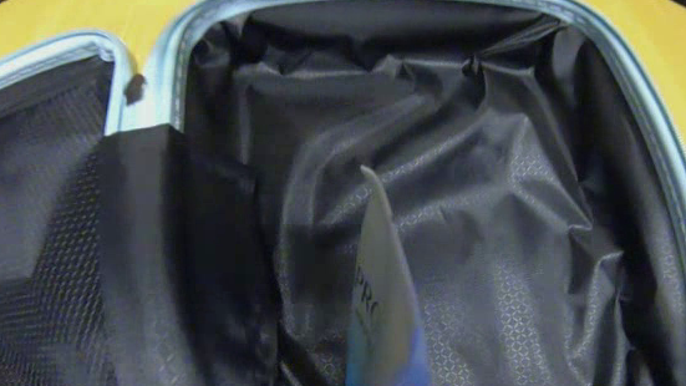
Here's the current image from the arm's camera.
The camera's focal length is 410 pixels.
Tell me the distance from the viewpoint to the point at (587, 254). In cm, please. 16.6 centimeters
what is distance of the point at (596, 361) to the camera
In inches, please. 5.7 inches
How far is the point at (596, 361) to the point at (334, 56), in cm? 22.0 centimeters
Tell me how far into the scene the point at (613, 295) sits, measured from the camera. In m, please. 0.156 meters
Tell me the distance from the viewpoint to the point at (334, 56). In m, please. 0.198 meters
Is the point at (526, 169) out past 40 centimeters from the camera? no
